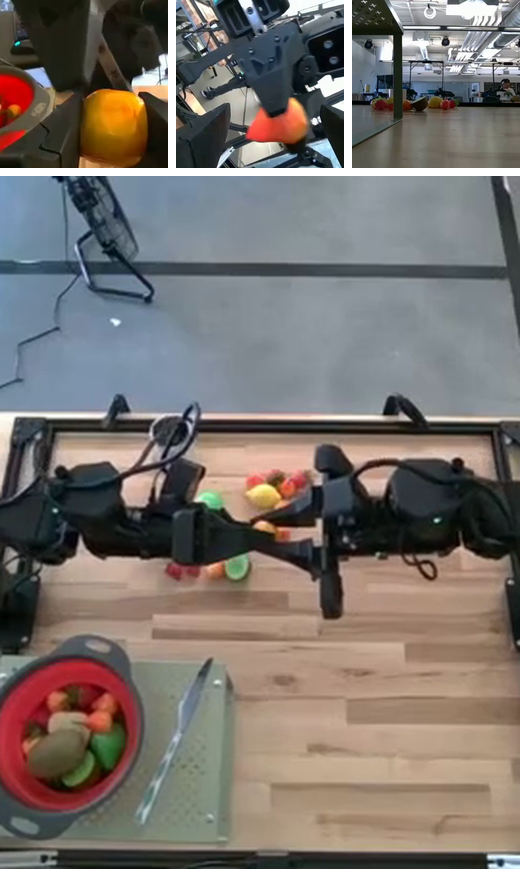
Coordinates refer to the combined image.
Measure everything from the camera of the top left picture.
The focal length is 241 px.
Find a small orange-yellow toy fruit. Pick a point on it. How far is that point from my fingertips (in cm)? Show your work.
Where the fingertips would meet: pixel (113, 101), depth: about 10.9 cm
Small orange-yellow toy fruit: pixel (114, 126), depth: about 8.3 cm
Forward = object depth - fingertip depth = 8.3 - 10.9 = -2.6 cm
Right of the fingertips: about -0.2 cm
Down from the fingertips: about 0.5 cm
Straight-line distance = sqrt(forward^2 + right^2 + down^2) = sqrt((-2.6)^2 + (-0.2)^2 + 0.5^2) = 2.7 cm
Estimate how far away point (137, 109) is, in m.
0.087
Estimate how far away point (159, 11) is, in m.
0.160
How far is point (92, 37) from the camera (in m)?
0.093
